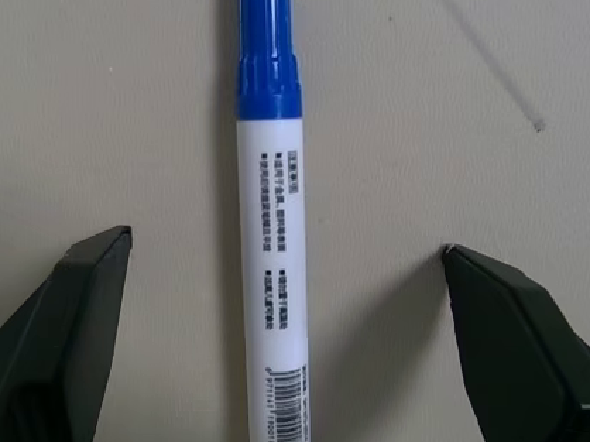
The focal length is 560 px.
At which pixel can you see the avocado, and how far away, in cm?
Avocado not visible.
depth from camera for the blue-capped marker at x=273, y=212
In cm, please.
11.6 cm.
